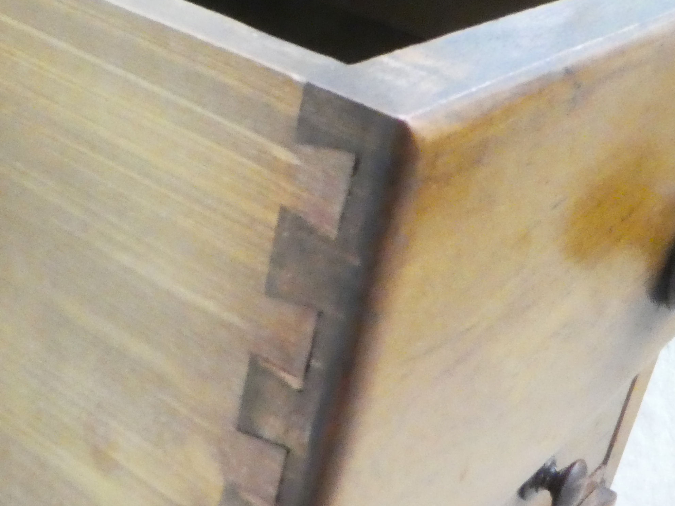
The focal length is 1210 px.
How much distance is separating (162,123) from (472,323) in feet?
0.26

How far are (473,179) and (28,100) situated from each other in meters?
0.09

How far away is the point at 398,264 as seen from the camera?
0.71 ft

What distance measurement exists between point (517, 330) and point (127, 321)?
92 millimetres

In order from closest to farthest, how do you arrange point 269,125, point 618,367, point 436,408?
point 269,125, point 436,408, point 618,367

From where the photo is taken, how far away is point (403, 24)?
624 mm

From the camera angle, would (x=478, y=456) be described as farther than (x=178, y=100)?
Yes

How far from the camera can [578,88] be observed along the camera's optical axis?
9.9 inches

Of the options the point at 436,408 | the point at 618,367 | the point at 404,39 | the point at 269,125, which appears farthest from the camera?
the point at 404,39

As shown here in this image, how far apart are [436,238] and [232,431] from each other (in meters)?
0.06

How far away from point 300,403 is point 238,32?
0.07 metres

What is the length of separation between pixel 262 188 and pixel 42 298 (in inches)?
2.9

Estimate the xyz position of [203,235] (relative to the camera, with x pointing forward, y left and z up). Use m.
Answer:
(0.23, 0.03, 0.00)

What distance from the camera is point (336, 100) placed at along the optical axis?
0.68 feet

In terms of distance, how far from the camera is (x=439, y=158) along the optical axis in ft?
0.69

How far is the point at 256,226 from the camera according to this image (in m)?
0.22

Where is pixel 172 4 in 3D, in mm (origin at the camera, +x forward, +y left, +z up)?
(231, 32, 48)

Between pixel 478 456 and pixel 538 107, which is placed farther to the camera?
pixel 478 456

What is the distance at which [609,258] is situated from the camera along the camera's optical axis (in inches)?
12.6

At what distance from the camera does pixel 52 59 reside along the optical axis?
0.24 meters

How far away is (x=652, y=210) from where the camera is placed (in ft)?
1.08

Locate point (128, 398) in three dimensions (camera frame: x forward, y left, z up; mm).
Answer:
(260, 46, -32)

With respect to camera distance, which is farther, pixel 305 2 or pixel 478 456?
pixel 305 2
